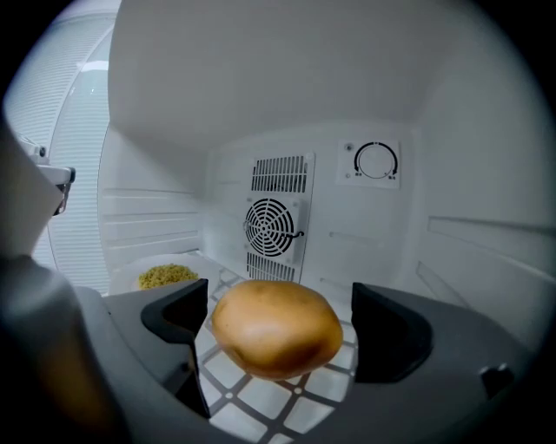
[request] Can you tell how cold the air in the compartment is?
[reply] No, I can't tell from the photo.
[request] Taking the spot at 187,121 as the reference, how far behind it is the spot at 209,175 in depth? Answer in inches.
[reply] The spot at 209,175 is farther by 4.5 inches.
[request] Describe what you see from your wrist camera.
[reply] I'm looking into a white, fridge-like compartment with a vented fan and a round dial on its back wall. A yellowish-brown, potato-like item is between the dark tips of my gripper, above a white floor with a grey grid pattern. Off to the left is a white dish with something yellow-green in it.
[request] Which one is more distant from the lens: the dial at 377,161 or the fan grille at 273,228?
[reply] Farther: the fan grille
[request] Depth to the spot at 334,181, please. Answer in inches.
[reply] The spot at 334,181 sits about 5.4 inches away.
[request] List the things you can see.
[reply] I can see a potato-like item, my gripper's fingers, a white dish of yellow-green stuff, a vented fan and a round dial.
